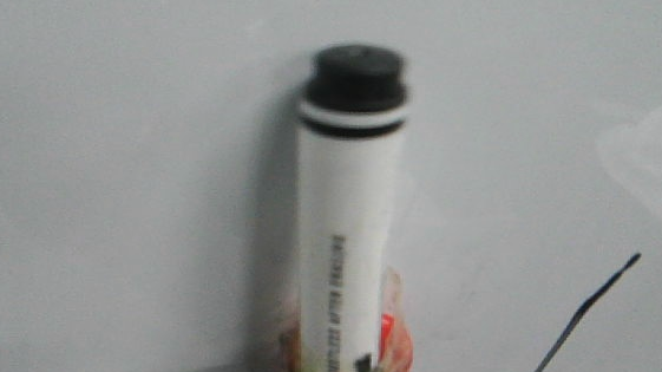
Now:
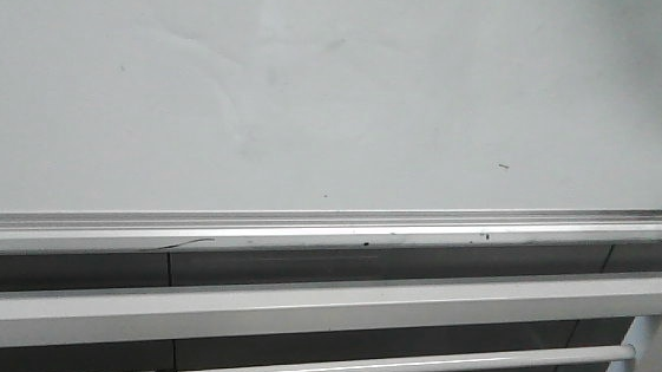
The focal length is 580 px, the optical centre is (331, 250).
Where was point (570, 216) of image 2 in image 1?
out of view
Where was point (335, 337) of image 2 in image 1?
out of view
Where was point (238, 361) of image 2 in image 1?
out of view
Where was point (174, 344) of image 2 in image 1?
out of view
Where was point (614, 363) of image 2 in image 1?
out of view
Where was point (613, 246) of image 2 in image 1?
out of view
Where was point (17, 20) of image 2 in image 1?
out of view
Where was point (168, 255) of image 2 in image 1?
out of view
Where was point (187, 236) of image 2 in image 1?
out of view
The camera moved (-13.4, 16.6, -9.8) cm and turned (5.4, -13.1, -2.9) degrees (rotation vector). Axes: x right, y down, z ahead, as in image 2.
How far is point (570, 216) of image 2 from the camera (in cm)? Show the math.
Same point in image 1: out of view, so can't triangulate
Depth by eye ≈ 30.4 cm
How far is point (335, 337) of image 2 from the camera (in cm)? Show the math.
Same point in image 1: out of view, so can't triangulate
Depth by eye ≈ 33.2 cm
